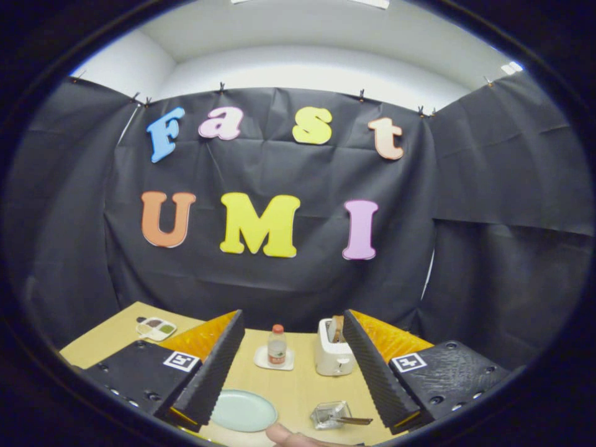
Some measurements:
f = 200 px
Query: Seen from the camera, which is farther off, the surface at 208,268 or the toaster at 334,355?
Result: The surface at 208,268 is farther.
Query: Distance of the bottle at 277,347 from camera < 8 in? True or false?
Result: false
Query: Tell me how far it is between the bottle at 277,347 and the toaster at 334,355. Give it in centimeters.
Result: roughly 16.5 cm
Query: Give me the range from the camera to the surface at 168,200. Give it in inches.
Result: Roughly 32.8 in from the viewpoint.
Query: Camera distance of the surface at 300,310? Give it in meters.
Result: I'd say 0.827 m.
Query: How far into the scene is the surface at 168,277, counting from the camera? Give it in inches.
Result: Looks like 32.1 in.
